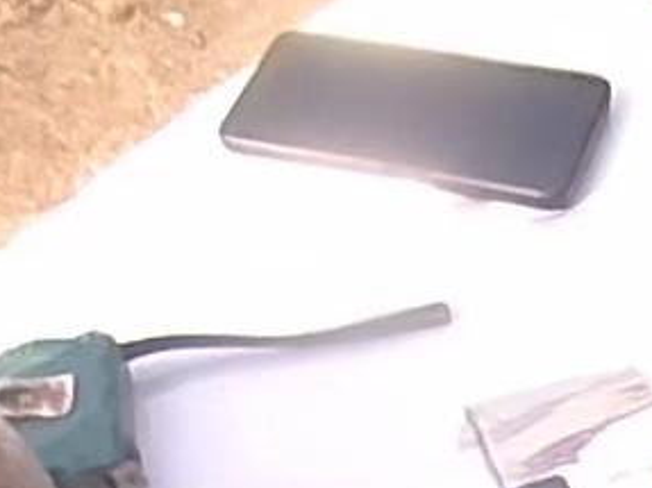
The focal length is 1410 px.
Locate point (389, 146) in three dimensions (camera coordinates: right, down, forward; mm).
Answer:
(28, -43, 627)

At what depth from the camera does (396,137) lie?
629 millimetres

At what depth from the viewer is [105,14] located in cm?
131.9

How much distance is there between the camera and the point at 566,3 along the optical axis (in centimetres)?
66.7

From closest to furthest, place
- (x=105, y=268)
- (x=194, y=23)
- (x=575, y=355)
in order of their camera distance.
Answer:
1. (x=575, y=355)
2. (x=105, y=268)
3. (x=194, y=23)

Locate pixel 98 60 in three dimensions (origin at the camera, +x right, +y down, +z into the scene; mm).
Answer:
(-201, -163, 1277)

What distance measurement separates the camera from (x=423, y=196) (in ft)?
1.99

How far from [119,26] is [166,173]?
2.323 feet

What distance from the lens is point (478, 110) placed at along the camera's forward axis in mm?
629

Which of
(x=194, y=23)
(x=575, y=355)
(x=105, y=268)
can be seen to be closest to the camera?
(x=575, y=355)

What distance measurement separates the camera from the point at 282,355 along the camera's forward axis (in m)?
0.56

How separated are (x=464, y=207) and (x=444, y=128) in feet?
0.15

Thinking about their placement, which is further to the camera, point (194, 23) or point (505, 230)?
point (194, 23)

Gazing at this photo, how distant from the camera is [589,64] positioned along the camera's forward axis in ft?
2.07

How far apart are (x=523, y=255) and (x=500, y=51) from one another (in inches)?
4.66

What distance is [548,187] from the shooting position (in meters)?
0.59

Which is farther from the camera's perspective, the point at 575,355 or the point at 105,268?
the point at 105,268

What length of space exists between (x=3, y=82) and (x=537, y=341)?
0.83 meters

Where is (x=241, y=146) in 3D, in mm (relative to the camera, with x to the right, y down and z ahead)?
(-37, -44, 636)

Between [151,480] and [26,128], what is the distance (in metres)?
0.75

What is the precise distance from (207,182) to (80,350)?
0.11m

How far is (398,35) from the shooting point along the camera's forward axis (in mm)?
660
